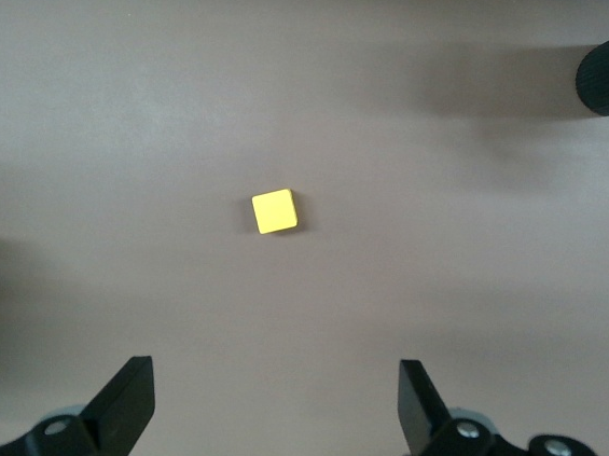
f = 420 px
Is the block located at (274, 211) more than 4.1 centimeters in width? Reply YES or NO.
YES.

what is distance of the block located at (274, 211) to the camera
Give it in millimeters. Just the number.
539

